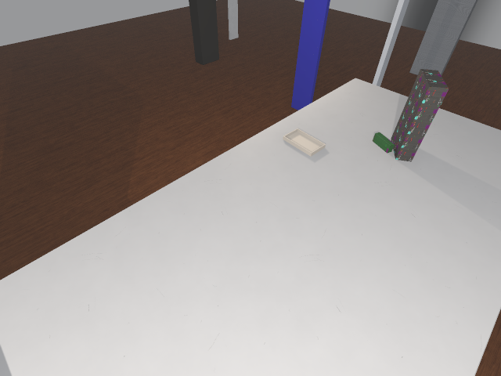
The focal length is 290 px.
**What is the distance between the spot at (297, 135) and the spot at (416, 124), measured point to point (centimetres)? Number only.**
36.3

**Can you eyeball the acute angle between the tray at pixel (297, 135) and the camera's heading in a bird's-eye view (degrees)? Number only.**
43

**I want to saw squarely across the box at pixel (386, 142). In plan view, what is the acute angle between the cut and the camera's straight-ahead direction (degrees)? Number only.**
67

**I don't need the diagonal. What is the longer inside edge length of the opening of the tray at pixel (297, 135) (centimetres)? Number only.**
12.0

